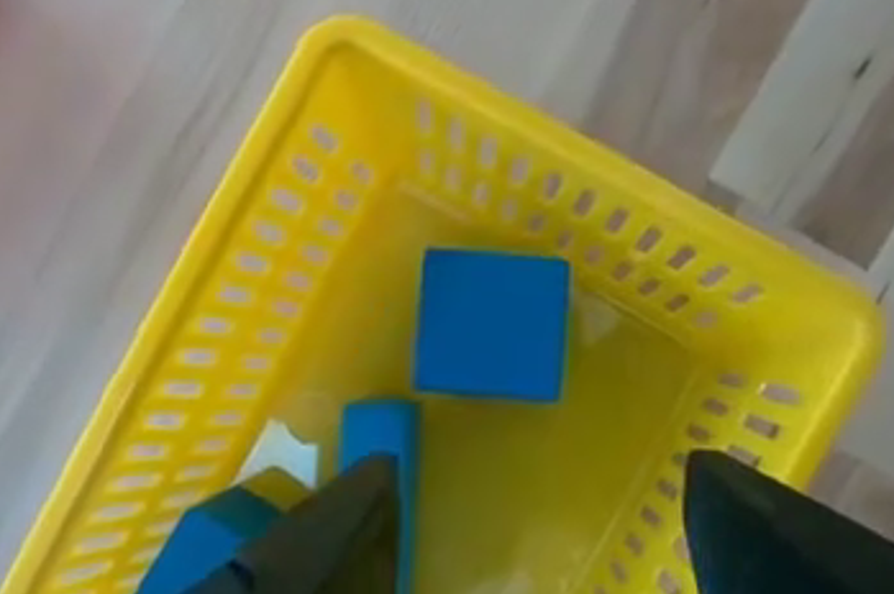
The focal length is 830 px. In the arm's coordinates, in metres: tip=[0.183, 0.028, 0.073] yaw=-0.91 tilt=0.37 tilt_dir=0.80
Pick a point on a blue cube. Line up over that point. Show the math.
Blue cube: pixel (493, 323)
Spot straight below the gripper: (541, 436)
Offset right in the picture ≈ -0.010 m
Offset up in the picture ≈ 0.026 m
Picture right, in the arm's axes = (cos(yaw), sin(yaw)) = (cos(-0.91), sin(-0.91)) = (0.614, -0.790)
Picture up, in the arm's axes = (-sin(yaw), cos(yaw)) = (0.790, 0.614)
Move = offset right × picture right + offset up × picture up = -0.010 × (0.614, -0.790) + 0.026 × (0.790, 0.614) = (0.014, 0.024) m
Goal = tip + move = (0.183, 0.028) + (0.014, 0.024) = (0.197, 0.052) m
Distance to move = √(0.014² + 0.024²) = 0.028 m
Already lined up (within 0.02 m)? 0.028 ≥ 0.02, so no
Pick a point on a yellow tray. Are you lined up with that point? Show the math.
Yellow tray: pixel (777, 303)
Spot straight below the gripper: (541, 436)
Offset right in the picture ≈ 0.042 m
Offset up in the picture ≈ 0.028 m
Picture right, in the arm's axes = (cos(yaw), sin(yaw)) = (cos(-0.91), sin(-0.91)) = (0.614, -0.790)
Picture up, in the arm's axes = (-sin(yaw), cos(yaw)) = (0.790, 0.614)
Move = offset right × picture right + offset up × picture up = 0.042 × (0.614, -0.790) + 0.028 × (0.790, 0.614) = (0.048, -0.016) m
Goal = tip + move = (0.183, 0.028) + (0.048, -0.016) = (0.231, 0.012) m
Distance to move = √(0.048² + (-0.016)²) = 0.051 m
Lined up (within 0.02 m)? 0.051 ≥ 0.02, so no
